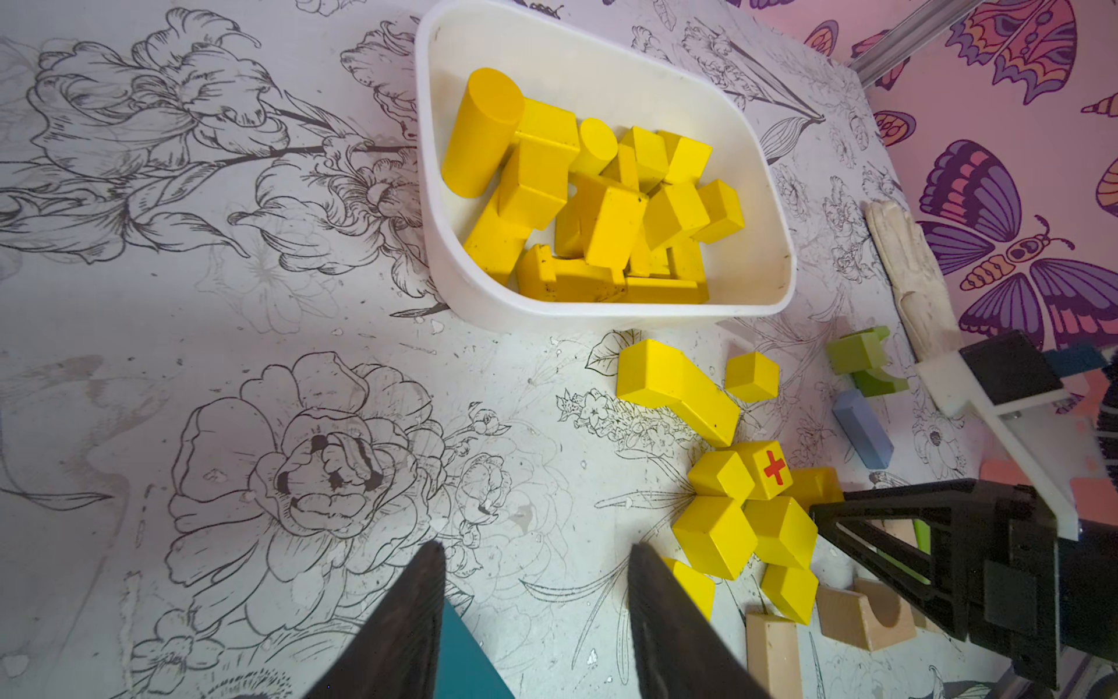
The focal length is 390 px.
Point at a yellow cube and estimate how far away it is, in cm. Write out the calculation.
Position in the image: (716, 537)
Edges: (684, 553), (747, 522)
Span in pixels = sqrt((747 - 684)^2 + (553 - 522)^2) = 70 px
Physical span ≈ 4.1 cm
Depth = focal length * physical span / span in pixels = 390 * 4.1 / 70 = 22.8 cm
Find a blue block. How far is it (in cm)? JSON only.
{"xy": [852, 409], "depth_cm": 33.5}
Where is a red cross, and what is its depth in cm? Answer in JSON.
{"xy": [778, 464], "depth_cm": 25.6}
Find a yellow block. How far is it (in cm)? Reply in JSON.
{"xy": [720, 197], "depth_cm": 27.4}
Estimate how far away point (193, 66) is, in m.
0.194
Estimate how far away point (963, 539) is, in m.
0.197
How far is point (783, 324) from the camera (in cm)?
34.9
